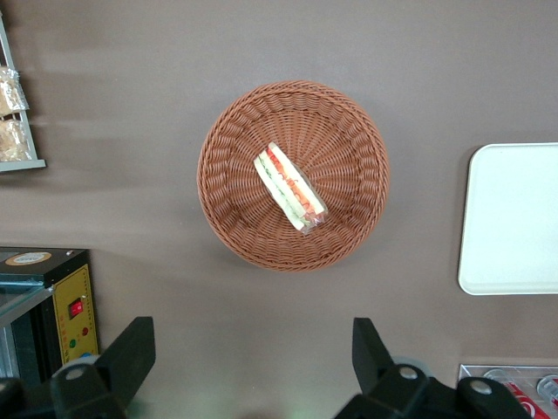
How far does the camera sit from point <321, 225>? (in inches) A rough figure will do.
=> 23 in.
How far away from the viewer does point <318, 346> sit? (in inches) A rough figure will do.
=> 25 in.
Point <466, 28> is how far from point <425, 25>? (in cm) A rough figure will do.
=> 6 cm.
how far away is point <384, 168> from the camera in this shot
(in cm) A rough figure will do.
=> 51 cm.
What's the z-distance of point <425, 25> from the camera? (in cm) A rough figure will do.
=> 51 cm.
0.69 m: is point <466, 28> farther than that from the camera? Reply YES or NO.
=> NO.
